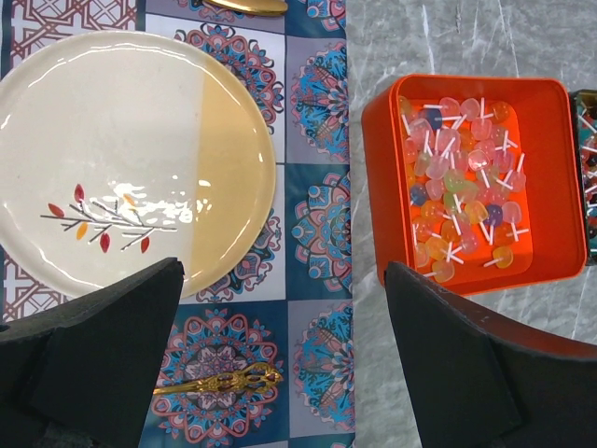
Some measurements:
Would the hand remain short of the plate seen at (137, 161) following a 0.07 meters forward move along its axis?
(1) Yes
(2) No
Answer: 1
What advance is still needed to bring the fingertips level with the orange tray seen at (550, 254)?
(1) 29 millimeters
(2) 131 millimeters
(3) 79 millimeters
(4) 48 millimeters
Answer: 2
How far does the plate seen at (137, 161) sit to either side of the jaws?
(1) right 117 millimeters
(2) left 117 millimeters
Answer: 2
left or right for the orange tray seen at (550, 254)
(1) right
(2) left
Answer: 1
